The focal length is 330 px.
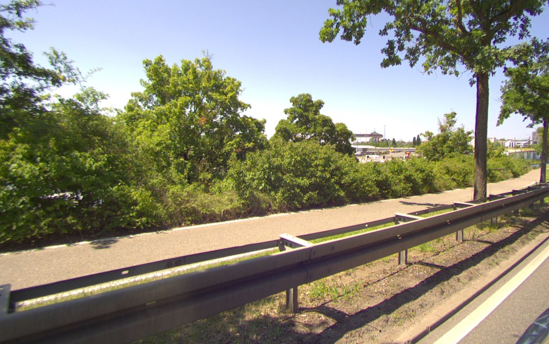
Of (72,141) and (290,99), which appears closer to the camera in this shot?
(72,141)

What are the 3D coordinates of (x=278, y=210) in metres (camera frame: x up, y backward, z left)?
(-0.85, -7.68, -0.10)

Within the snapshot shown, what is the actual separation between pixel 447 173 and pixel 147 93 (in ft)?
43.9

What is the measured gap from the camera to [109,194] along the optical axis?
17.8 ft

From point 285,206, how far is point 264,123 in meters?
4.13

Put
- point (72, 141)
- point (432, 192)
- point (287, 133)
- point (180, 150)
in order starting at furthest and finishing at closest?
point (287, 133), point (432, 192), point (180, 150), point (72, 141)

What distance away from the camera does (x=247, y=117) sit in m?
10.7

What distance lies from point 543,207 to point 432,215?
458cm

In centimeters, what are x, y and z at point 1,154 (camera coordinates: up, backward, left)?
(25, -484, 396)

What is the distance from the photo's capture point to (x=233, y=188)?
25.0ft

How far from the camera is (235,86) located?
35.1 ft

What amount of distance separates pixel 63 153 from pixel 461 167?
55.1 feet

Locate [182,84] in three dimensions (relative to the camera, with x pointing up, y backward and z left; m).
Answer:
(2.24, -8.75, 2.45)

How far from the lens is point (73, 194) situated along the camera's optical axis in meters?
6.06

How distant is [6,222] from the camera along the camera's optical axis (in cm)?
458

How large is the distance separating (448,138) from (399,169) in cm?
1586

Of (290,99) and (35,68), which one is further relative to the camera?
(290,99)

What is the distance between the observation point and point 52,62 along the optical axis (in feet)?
19.5

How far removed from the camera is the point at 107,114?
271 inches

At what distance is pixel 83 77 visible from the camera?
657 cm

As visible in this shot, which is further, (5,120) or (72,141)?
(5,120)

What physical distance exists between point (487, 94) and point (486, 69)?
57 cm

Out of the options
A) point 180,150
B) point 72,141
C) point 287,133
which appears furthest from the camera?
point 287,133
